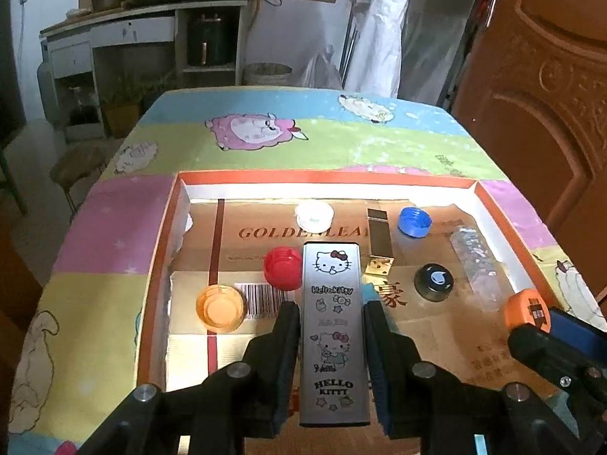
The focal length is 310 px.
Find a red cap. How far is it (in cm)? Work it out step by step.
Location: (283, 260)
Endpoints: (282, 246), (282, 290)
Size in pixels = 290 - 246 = 44 px
Real size ≈ 3.0 cm
Depth = focal length · real size / size in pixels = 310 · 3.0 / 44 = 21.1 cm
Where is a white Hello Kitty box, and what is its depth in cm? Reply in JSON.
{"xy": [334, 396], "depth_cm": 10.1}
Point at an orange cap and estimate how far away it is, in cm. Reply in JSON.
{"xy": [218, 306], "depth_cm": 18.0}
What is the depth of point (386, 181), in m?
0.29
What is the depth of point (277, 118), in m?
0.41
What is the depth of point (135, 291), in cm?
19.0
